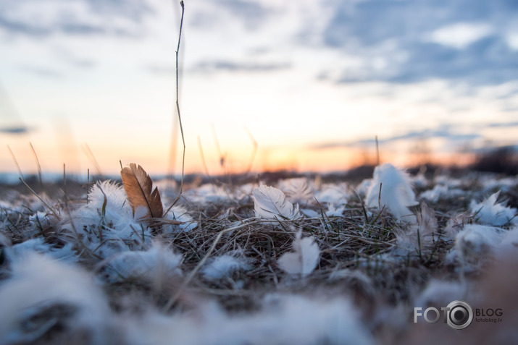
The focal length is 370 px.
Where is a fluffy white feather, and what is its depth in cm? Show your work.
Pixel: (40, 249)
Edges: (5, 249), (74, 252)
Apparent span = √((74 - 5)² + (252 - 249)²) = 69 px
True span ≈ 4.9 cm
Distance from the camera = focal length × true span / apparent span = 370 × 4.9 / 69 = 26.3 cm
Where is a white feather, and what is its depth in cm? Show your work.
Pixel: (145, 264)
Edges: (109, 267), (181, 260)
Apparent span = √((181 - 109)² + (267 - 260)²) = 72 px
True span ≈ 4.6 cm
Distance from the camera = focal length × true span / apparent span = 370 × 4.6 / 72 = 23.6 cm
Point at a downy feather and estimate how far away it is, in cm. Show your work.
Pixel: (392, 192)
Edges: (377, 166), (414, 223)
Apparent span = √((414 - 377)² + (223 - 166)²) = 68 px
True span ≈ 6.7 cm
Distance from the camera = focal length × true span / apparent span = 370 × 6.7 / 68 = 36.5 cm
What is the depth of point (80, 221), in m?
0.276
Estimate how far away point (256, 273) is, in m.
0.247
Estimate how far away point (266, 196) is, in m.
0.319
